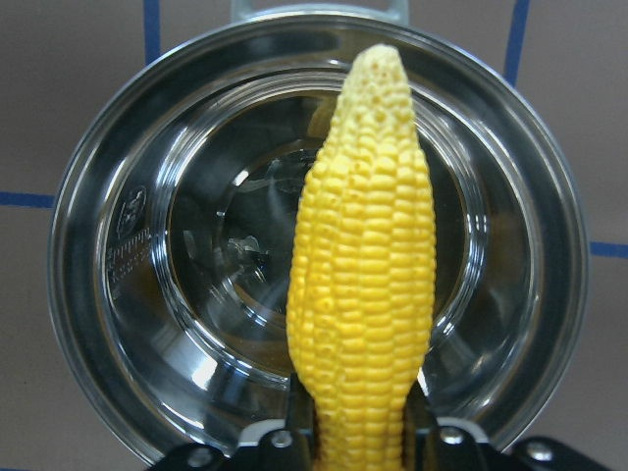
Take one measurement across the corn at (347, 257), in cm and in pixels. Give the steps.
Real span ≈ 4.4 cm
Opposite edges: (292, 254), (434, 262)
Apparent span = √((434 - 292)² + (262 - 254)²) = 142 px
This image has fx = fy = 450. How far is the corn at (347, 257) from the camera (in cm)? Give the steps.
Depth = focal length × real span / apparent span = 450 × 4.4 / 142 = 13.9 cm
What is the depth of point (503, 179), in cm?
21.1
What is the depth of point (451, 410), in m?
0.241
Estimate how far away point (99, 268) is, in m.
0.210
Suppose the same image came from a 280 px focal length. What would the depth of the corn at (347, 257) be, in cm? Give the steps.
Depth = focal length × real span / apparent span = 280 × 4.4 / 142 = 8.7 cm
